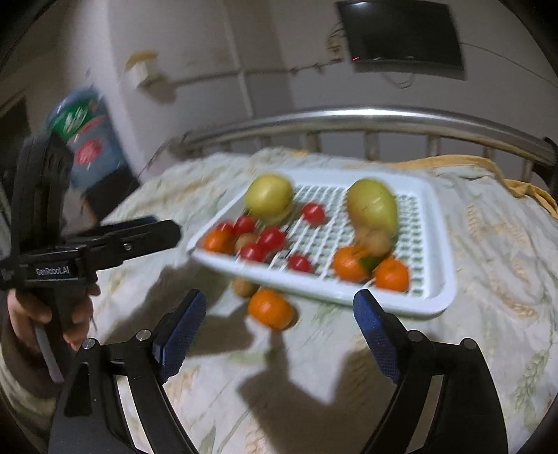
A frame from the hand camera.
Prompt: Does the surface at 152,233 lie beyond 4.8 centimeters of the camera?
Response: yes

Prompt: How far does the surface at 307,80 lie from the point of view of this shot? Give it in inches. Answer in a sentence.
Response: The range from the camera to the surface at 307,80 is 48.0 inches.

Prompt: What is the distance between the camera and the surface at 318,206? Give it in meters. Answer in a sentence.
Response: Along the camera's viewing axis, the surface at 318,206 is 0.278 meters out.

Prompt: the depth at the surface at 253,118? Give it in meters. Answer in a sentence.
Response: From the viewpoint of this photo, the surface at 253,118 is 0.505 meters away.

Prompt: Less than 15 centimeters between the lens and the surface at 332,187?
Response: no

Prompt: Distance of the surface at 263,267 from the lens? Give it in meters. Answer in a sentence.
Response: From where the picture was taken, the surface at 263,267 is about 0.210 meters away.

